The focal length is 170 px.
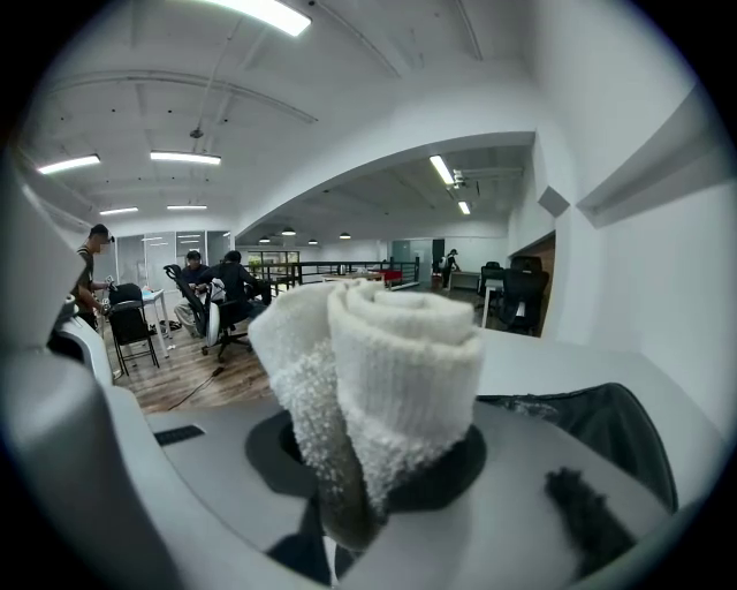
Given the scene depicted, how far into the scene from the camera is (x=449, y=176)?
2.907 m

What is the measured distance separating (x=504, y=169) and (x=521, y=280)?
227.0 cm

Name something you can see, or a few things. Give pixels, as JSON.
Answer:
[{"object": "rolled white cloth", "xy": [380, 369]}]

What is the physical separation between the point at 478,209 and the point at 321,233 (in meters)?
5.187

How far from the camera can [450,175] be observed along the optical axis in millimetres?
2859

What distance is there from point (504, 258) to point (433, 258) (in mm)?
2337

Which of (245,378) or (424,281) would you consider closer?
(245,378)

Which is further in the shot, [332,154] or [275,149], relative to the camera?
[275,149]

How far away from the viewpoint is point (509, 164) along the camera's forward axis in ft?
7.470

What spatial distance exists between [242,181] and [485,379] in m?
6.545

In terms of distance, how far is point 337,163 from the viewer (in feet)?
6.354

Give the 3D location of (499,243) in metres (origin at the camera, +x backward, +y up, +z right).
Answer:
(-4.614, 1.628, 4.071)

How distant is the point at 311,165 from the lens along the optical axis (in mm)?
2271

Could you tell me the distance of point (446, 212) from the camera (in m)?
5.160

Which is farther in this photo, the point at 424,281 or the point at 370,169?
the point at 424,281

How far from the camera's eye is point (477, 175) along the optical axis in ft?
8.577

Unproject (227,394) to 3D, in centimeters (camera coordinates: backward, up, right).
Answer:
(-109.8, -84.3, -121.0)

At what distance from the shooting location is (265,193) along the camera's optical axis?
3370 millimetres
